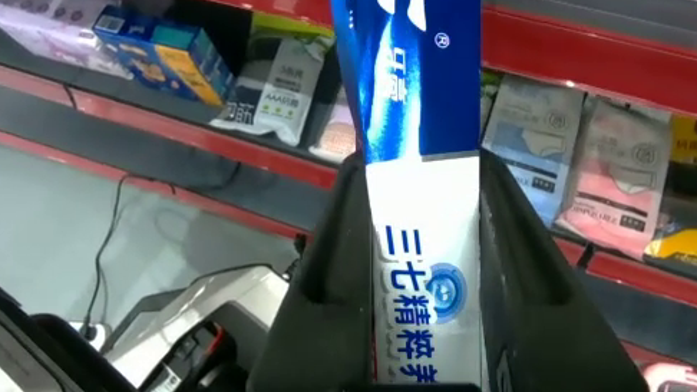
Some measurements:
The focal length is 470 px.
Find the distance between the spot at pixel column 264, row 213 and the camera.
45.3 inches

What's the straight distance from the spot at pixel column 552, row 213 over to the spot at pixel column 683, row 345?
23.4 inches

Which is more close to camera, the spot at pixel column 683, row 345 or the spot at pixel column 207, row 206?
The spot at pixel column 683, row 345

What is the direct line distance between the spot at pixel column 207, row 206 and the spot at pixel column 555, row 19?
42.6 inches

Estimate the camera's range to the spot at pixel column 253, row 252.
47.2 inches

